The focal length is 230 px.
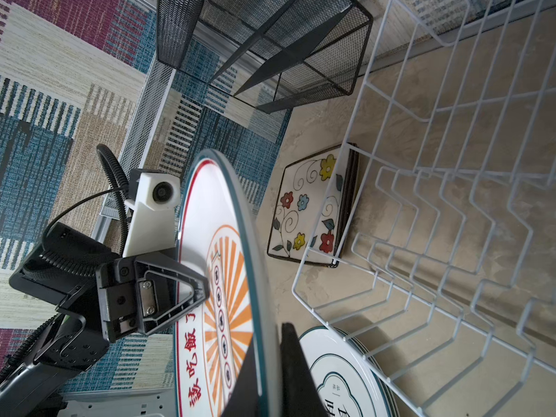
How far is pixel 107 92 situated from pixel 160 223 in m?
0.546

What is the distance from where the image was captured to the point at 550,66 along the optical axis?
251 mm

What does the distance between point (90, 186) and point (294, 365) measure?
730 millimetres

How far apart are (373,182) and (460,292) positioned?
0.641 feet

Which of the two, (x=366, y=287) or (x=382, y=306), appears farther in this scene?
(x=366, y=287)

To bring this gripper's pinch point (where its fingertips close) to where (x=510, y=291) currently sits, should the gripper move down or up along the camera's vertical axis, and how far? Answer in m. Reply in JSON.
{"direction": "down", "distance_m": 0.027}

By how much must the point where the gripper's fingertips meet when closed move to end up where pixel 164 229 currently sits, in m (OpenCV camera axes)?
(-0.116, -0.030, 0.145)

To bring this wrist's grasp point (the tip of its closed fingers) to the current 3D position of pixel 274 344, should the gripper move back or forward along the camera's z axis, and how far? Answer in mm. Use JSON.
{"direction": "back", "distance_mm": 25}

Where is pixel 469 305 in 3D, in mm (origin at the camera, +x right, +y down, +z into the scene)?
(208, 98, 259)

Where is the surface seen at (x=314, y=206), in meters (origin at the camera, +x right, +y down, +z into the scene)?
(0.072, -0.004, 0.472)

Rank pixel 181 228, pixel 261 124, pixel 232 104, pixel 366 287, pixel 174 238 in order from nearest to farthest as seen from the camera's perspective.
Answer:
pixel 181 228 < pixel 174 238 < pixel 366 287 < pixel 232 104 < pixel 261 124

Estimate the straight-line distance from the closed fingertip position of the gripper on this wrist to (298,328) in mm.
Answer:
415

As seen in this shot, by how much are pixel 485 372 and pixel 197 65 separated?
0.807 meters

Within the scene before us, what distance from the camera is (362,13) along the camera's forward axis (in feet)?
1.263

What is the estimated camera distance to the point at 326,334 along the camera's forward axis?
0.377m

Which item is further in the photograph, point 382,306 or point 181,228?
point 382,306

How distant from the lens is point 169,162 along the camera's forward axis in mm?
676

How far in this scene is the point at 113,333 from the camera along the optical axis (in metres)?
0.202

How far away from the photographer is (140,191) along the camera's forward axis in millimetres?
225

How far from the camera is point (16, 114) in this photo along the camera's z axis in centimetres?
51.2

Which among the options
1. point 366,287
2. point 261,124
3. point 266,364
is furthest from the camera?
point 261,124

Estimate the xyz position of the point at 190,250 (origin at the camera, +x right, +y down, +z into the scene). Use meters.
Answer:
(-0.080, 0.036, 0.212)

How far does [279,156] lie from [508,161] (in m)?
0.539

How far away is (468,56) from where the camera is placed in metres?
0.331

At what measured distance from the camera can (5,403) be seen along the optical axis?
0.846 ft

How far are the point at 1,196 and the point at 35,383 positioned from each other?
499 millimetres

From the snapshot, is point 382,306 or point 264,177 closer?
point 382,306
